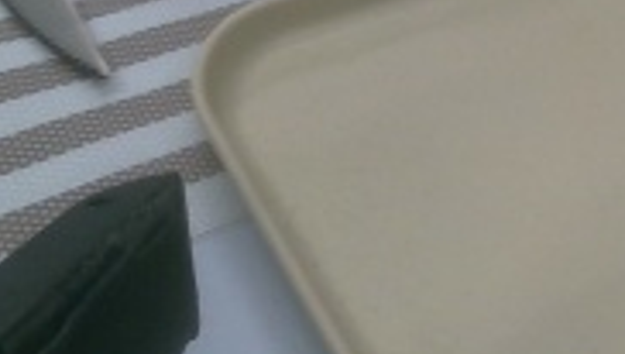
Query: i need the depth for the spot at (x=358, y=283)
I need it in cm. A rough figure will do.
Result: Its depth is about 16 centimetres.
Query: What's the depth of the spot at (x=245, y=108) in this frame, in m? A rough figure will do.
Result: Approximately 0.19 metres.
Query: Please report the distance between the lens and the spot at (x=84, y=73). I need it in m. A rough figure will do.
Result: That's 0.21 metres.
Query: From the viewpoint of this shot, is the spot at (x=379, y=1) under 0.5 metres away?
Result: yes
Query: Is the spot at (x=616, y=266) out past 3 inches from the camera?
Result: yes
